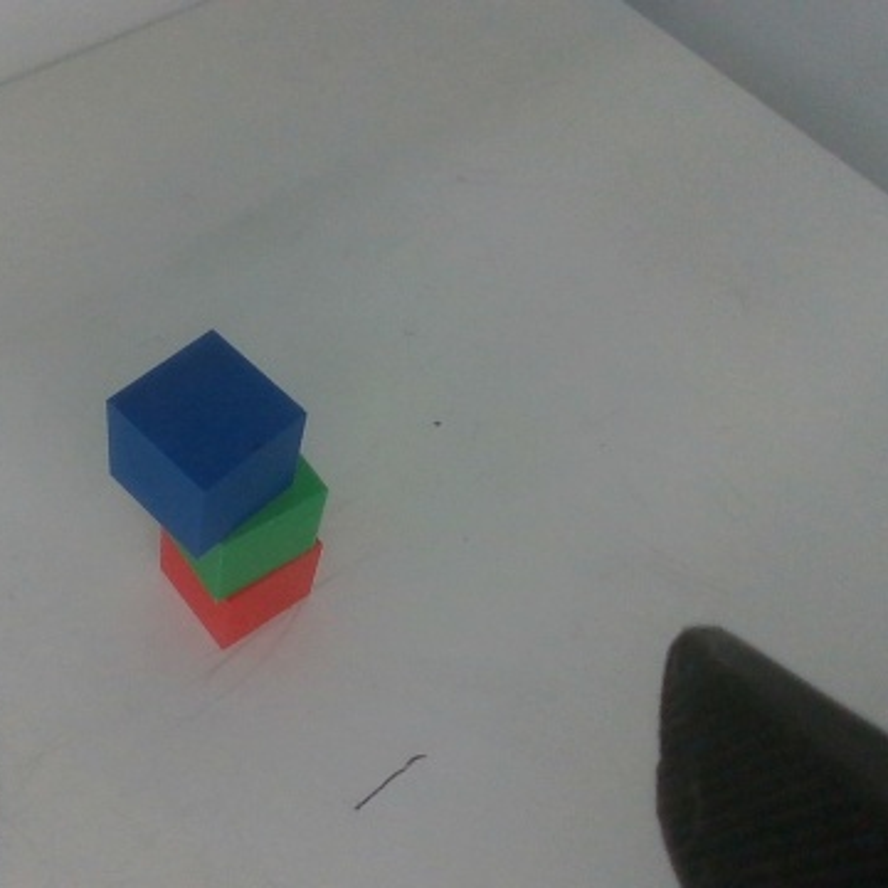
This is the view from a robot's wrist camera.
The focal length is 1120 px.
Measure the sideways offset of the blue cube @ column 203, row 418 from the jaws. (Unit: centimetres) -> Left by 3.8cm
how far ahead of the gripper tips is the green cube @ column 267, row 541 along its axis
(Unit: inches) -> About 11.9in
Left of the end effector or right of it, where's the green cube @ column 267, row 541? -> Left
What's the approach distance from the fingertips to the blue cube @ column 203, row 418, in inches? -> About 11.0in
